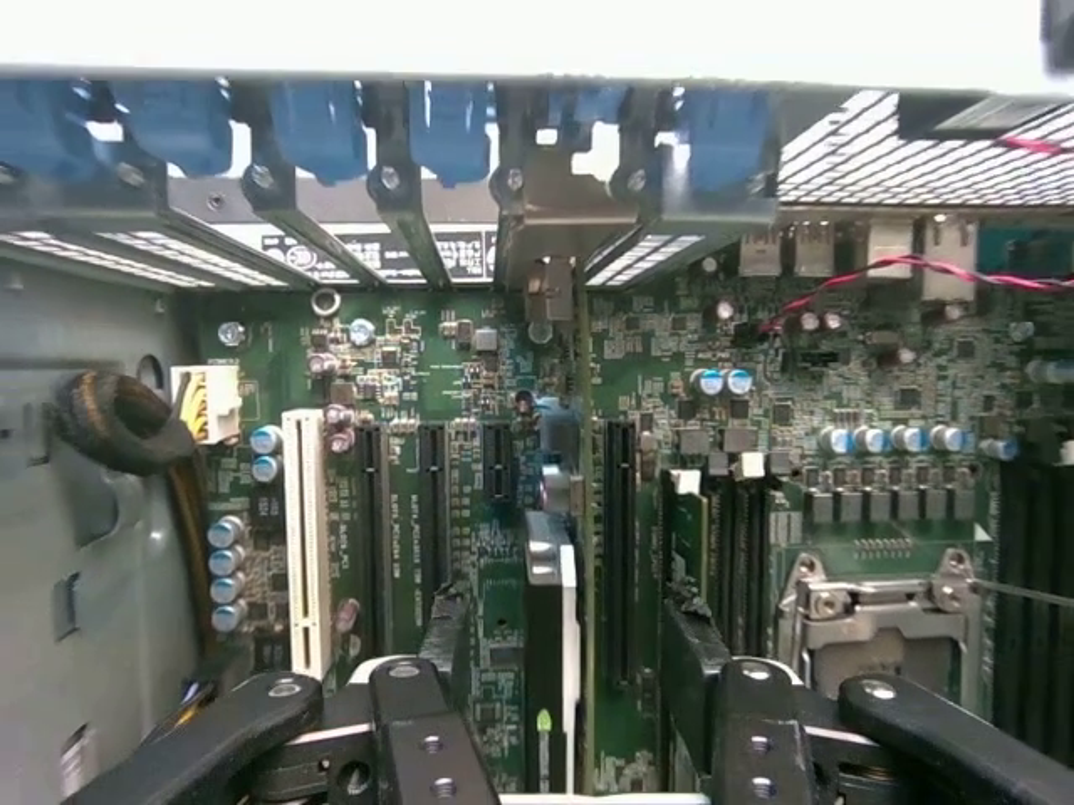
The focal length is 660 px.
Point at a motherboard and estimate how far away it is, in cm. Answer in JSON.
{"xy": [766, 462], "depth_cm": 21.2}
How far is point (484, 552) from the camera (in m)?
0.223
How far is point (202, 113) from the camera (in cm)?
9.4
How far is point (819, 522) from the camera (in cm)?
23.0
